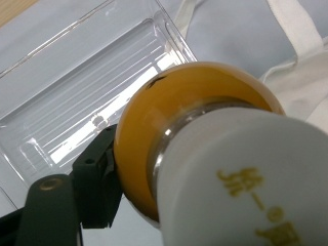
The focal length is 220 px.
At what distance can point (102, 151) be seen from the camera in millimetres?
97

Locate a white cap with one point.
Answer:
(199, 133)

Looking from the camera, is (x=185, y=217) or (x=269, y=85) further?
(x=269, y=85)

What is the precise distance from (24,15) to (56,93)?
10.2 cm

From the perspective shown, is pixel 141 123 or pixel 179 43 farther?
pixel 179 43

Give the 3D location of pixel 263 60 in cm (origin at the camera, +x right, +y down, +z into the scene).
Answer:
(12.5, -7.9, 27.1)

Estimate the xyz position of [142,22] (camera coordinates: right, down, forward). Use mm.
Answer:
(-25, -123, 271)

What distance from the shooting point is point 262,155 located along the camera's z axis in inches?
2.11

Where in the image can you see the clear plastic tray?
[60,110]

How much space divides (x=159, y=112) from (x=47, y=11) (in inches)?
10.55

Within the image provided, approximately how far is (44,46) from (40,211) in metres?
0.266

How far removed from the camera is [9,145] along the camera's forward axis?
0.964 feet

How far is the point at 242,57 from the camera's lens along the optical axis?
0.894 ft

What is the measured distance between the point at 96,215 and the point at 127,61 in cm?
22.0

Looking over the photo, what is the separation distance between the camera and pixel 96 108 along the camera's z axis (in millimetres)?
283

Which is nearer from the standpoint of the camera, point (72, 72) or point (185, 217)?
point (185, 217)

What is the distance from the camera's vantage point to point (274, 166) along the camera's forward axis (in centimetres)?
5.3

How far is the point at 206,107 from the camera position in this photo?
0.279 ft

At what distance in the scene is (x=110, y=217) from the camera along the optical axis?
9.1 centimetres
